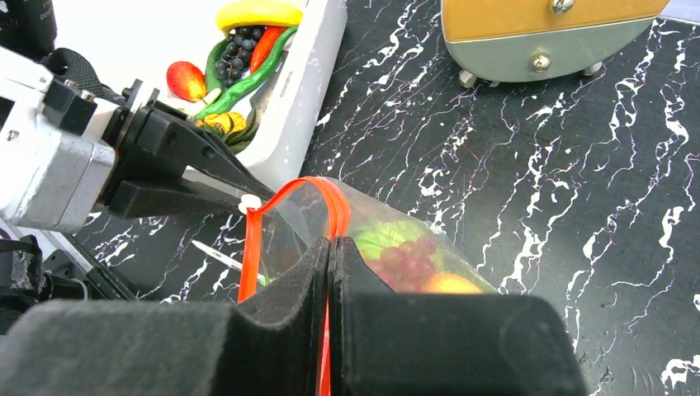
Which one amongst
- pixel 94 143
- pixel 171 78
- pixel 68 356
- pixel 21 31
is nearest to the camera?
pixel 68 356

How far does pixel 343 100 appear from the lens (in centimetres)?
53.6

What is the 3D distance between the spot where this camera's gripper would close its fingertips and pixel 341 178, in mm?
331

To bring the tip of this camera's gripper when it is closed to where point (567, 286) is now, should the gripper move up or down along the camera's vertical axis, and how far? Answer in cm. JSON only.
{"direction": "down", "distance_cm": 7.0}

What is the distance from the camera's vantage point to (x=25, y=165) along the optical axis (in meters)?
0.133

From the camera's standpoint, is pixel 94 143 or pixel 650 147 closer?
pixel 94 143

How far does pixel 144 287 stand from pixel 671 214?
2.047 feet

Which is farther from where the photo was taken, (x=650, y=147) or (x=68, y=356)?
(x=650, y=147)

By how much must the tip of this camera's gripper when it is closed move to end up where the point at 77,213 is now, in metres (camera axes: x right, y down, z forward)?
(-0.110, -0.012, 0.004)

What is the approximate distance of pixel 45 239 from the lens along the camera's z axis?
1.744ft

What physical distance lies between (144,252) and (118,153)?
1.129ft

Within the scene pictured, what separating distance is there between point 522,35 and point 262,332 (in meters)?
0.456

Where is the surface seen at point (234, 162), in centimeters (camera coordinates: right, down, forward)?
(-9.4, -3.2, 29.2)

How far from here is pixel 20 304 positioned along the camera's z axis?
364 mm

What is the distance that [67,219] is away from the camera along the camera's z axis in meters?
0.151

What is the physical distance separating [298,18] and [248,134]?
0.262 m

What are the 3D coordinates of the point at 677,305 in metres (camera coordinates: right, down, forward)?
(0.312, 0.099, 0.338)

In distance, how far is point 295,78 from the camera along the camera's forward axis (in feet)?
1.215

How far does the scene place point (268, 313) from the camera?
0.072 m

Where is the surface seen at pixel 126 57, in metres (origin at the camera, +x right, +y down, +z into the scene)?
(-0.407, -0.263, 0.644)

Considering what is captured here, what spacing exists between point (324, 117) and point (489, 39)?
9.45 inches

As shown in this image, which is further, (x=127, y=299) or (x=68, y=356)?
(x=127, y=299)

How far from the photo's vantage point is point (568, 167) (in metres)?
0.419

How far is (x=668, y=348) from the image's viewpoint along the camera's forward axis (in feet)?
1.065

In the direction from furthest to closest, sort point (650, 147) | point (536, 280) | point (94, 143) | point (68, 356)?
point (650, 147)
point (536, 280)
point (94, 143)
point (68, 356)

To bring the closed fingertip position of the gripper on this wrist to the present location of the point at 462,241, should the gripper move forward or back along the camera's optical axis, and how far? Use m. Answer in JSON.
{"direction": "forward", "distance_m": 0.257}

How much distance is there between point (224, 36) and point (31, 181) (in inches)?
22.86
